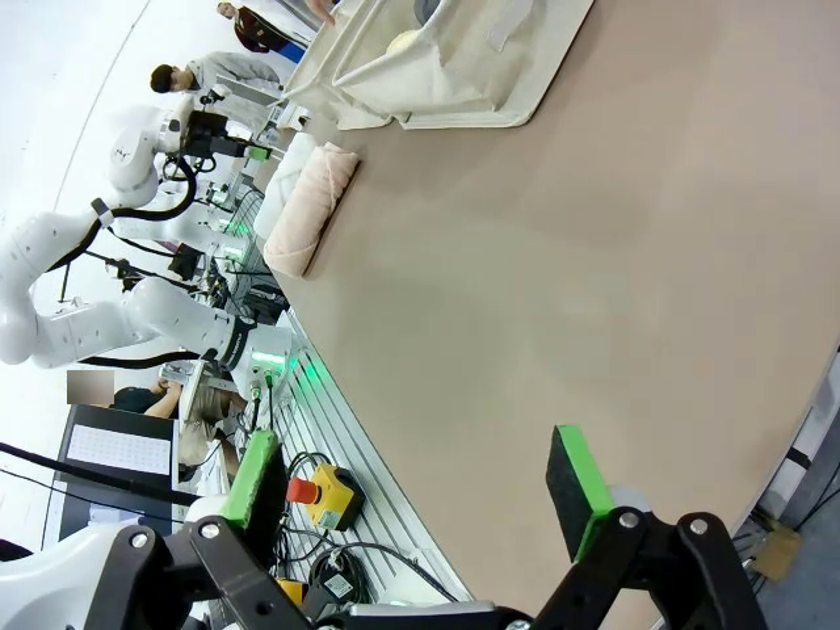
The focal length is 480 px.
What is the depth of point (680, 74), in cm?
27.0
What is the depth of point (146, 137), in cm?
72.1
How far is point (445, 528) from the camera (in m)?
0.322
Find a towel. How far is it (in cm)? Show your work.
Position in the image: (290, 248)
Opposite edges: (278, 272), (338, 149)
Size in pixels = sqrt((338 - 278)^2 + (272 - 149)^2) = 137 px
Actual size ≈ 21.3 cm
Distance = focal length * actual size / size in pixels = 480 * 21.3 / 137 = 74.6 cm
